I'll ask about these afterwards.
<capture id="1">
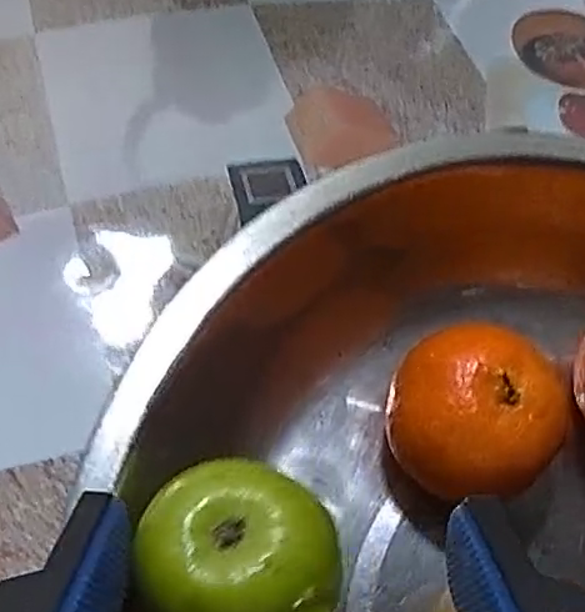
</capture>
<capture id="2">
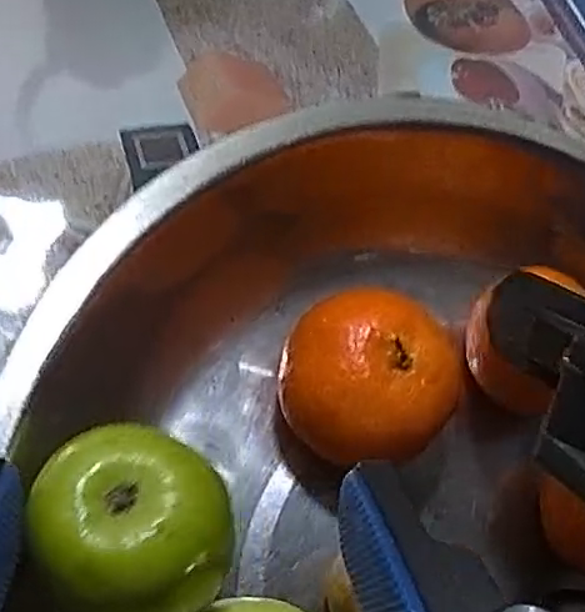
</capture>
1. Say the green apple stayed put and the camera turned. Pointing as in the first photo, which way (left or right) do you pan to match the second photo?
right
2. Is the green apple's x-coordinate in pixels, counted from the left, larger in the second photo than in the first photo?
no
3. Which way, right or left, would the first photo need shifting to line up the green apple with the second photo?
left
